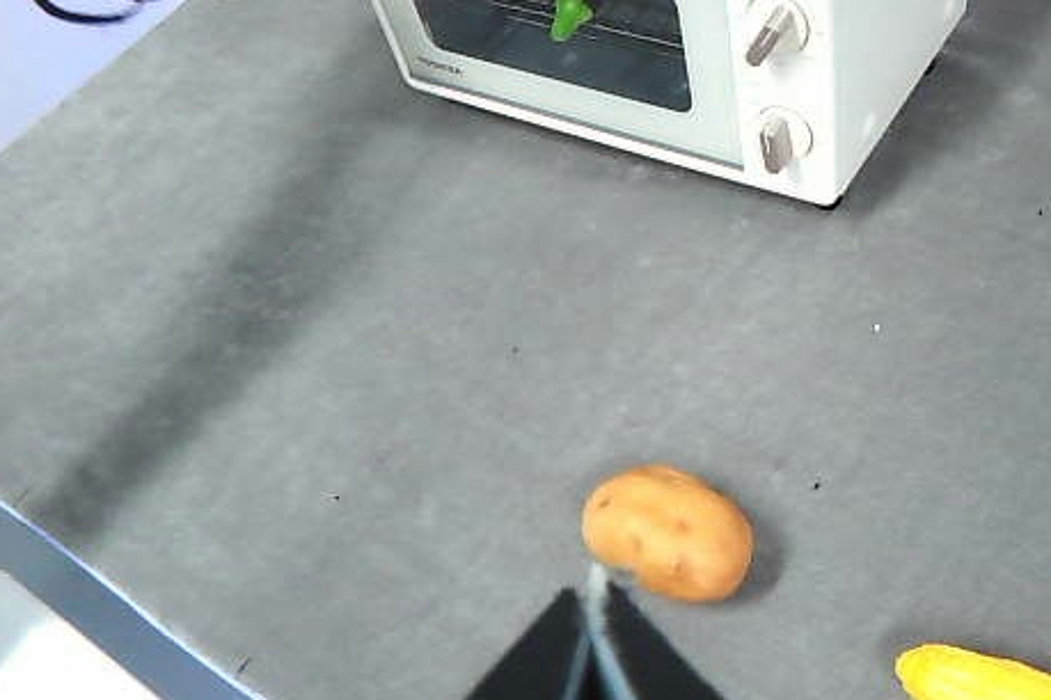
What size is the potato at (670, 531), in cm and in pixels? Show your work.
True span ≈ 8.7 cm
Edge pixels: (593, 493), (747, 570)
Apparent span = √((747 − 593)² + (570 − 493)²) = 172 px
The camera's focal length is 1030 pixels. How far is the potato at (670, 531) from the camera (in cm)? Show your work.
Depth = focal length × true span / apparent span = 1030 × 8.7 / 172 = 52.1 cm
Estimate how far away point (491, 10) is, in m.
0.674
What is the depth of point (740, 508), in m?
0.565
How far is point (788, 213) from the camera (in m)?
0.680
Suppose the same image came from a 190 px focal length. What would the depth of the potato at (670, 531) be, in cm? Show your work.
Depth = focal length × true span / apparent span = 190 × 8.7 / 172 = 9.6 cm
